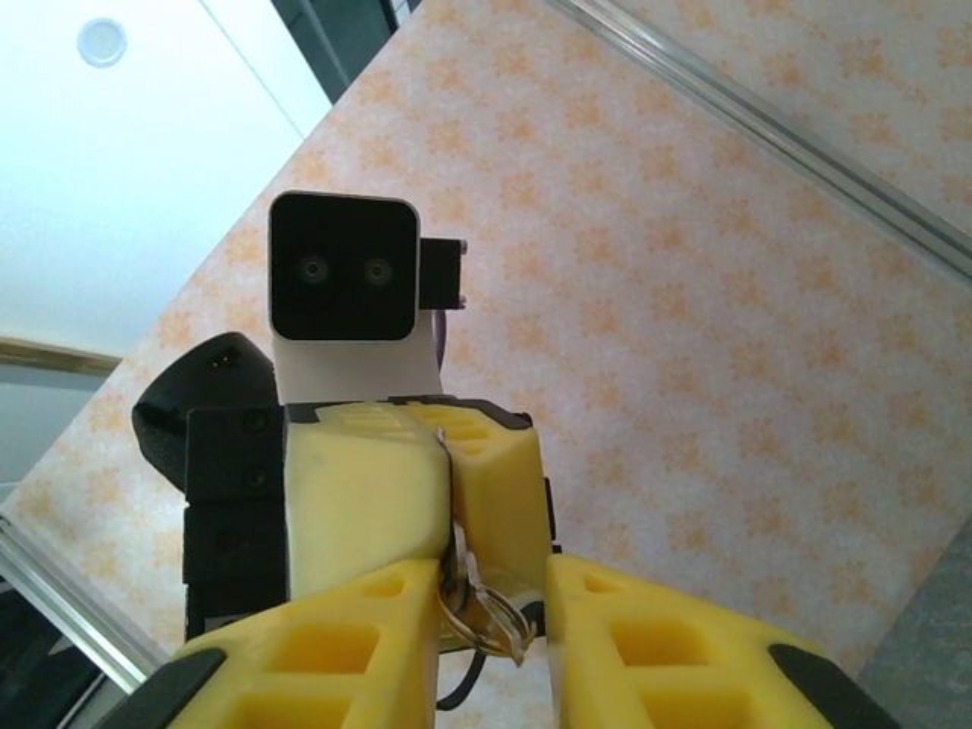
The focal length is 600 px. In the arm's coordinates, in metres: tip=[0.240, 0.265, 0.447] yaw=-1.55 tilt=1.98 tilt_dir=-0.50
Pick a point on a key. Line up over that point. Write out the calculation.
Key: pixel (474, 583)
Spot straight below the gripper: (494, 582)
Error right in the image: about -0.003 m
Error up in the image: about 0.004 m
Image right, in the arm's axes = (cos(yaw), sin(yaw)) = (cos(-1.55), sin(-1.55)) = (0.021, -1.000)
Image up, in the arm's axes = (-sin(yaw), cos(yaw)) = (1.000, 0.021)
Move = error right * image right + error up * image up = -0.003 * (0.021, -1.000) + 0.004 * (1.000, 0.021) = (0.004, 0.003) m
New position = tip + move = (0.240, 0.265) + (0.004, 0.003) = (0.244, 0.268) m
Length of the move = sqrt(0.004^2 + 0.003^2) = 0.005 m
Already lined up (within 0.02 m)? 0.005 < 0.02, so yes
